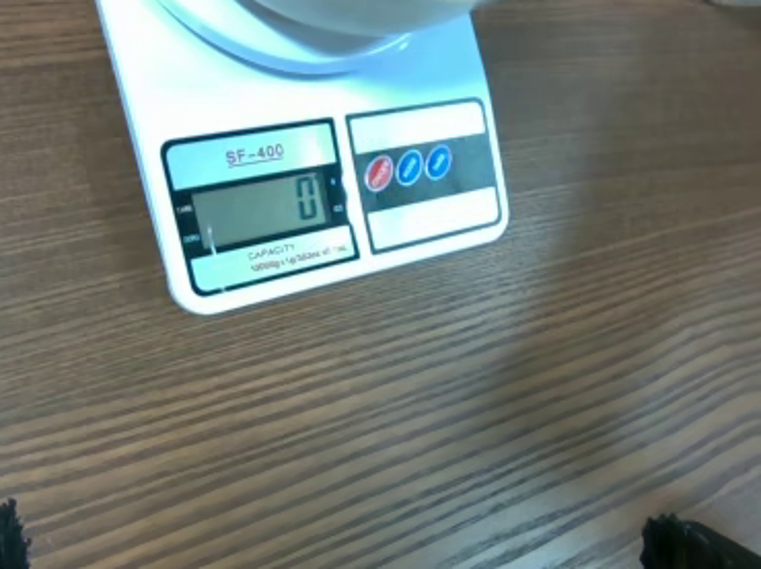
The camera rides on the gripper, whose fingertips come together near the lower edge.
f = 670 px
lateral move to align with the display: left by 4 centimetres
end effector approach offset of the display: 16 centimetres
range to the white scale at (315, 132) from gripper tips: 19 centimetres
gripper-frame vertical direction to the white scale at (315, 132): up
